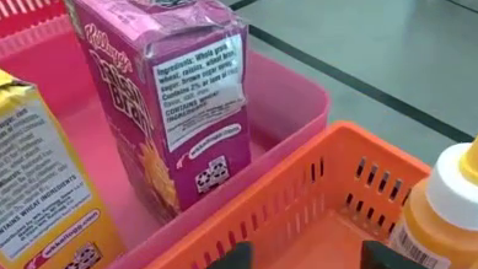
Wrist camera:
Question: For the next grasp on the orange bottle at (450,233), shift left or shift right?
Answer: right

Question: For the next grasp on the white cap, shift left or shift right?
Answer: right

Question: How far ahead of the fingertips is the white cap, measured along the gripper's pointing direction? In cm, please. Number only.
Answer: 1.4

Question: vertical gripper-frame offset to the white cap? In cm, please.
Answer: up: 0.9

